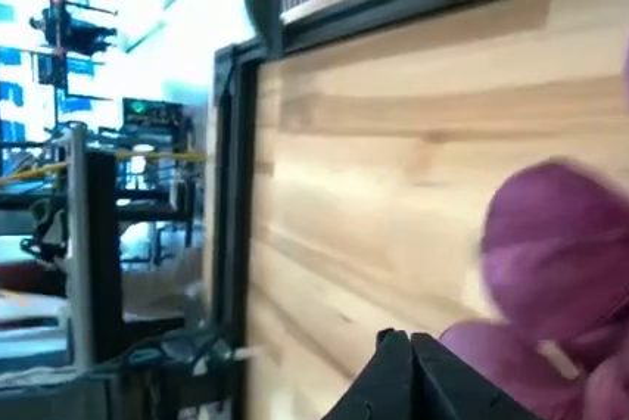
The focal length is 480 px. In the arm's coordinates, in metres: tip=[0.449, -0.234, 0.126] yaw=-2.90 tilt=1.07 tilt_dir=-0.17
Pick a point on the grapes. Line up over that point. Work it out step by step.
Grapes: pixel (566, 252)
Where the gripper would land: (566, 336)
Offset right in the picture: about 0.003 m
Offset up in the picture: about 0.024 m
Picture right, in the arm's axes = (cos(yaw), sin(yaw)) = (cos(-2.90), sin(-2.90)) = (-0.971, -0.239)
Picture up, in the arm's axes = (-sin(yaw), cos(yaw)) = (0.239, -0.971)
Move = offset right * picture right + offset up * picture up = 0.003 * (-0.971, -0.239) + 0.024 * (0.239, -0.971) = (0.003, -0.024) m
Goal = tip + move = (0.449, -0.234) + (0.003, -0.024) = (0.452, -0.258) m
Length of the move = sqrt(0.003^2 + (-0.024)^2) = 0.024 m
Lined up before moving (within 0.02 m)? 0.024 >= 0.02, so no
